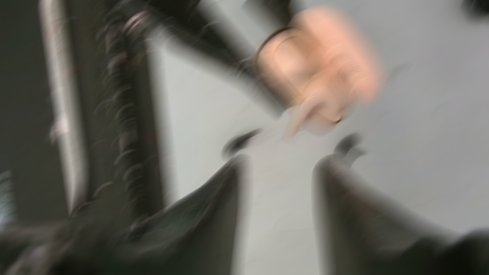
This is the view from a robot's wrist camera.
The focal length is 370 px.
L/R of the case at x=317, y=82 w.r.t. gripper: Right
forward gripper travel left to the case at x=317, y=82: 39 millimeters
